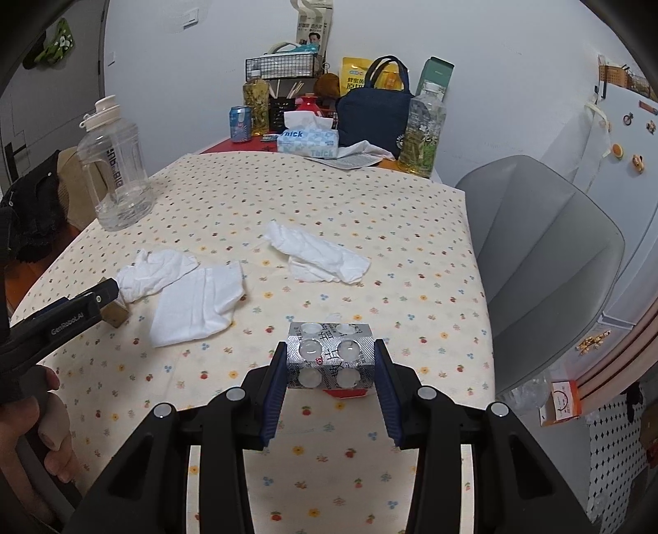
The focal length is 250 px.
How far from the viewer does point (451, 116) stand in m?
0.710

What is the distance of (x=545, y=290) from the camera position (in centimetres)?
38.6

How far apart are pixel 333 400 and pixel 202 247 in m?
0.237

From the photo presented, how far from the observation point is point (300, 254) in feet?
0.830

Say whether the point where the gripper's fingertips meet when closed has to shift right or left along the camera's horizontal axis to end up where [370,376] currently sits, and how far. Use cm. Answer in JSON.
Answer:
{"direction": "right", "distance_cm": 1.8}

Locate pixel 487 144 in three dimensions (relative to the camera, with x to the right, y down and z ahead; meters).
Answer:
(0.623, -0.539, 0.737)

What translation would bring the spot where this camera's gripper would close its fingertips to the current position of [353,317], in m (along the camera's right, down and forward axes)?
(0.022, -0.003, 0.108)

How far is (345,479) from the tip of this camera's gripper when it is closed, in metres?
0.102

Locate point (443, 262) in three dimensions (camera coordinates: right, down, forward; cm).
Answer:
(15.2, -2.5, 30.9)

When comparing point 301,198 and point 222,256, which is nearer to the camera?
point 222,256

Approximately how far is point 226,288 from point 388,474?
0.216m

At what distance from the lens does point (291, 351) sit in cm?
11.3

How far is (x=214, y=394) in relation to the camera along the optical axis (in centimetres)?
17.1

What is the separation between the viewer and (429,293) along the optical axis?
0.267 m

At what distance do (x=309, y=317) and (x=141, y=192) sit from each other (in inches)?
14.23

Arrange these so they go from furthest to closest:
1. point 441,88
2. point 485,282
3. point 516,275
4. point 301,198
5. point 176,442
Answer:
1. point 441,88
2. point 485,282
3. point 516,275
4. point 301,198
5. point 176,442

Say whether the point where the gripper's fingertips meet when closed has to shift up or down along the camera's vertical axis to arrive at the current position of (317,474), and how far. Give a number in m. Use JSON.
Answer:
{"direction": "down", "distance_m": 0.097}

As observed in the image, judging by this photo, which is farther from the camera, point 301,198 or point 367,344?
point 301,198

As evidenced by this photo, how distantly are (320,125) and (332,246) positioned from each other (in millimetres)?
390

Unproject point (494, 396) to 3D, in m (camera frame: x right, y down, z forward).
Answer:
(0.158, 0.109, 0.185)

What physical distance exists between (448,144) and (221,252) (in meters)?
0.925

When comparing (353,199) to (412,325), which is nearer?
(412,325)

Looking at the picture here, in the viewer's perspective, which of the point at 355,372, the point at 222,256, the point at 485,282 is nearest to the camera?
the point at 355,372

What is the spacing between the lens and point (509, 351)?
1.421 feet

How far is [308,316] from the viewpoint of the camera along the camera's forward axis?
0.234 m

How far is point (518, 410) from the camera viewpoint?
699 mm

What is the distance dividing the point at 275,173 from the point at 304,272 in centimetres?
29.0
